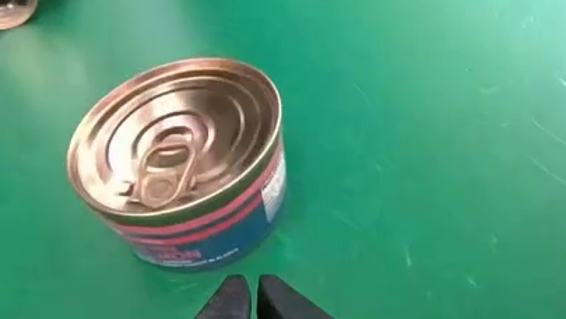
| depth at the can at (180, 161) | 165 mm |
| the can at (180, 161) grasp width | 80 mm |
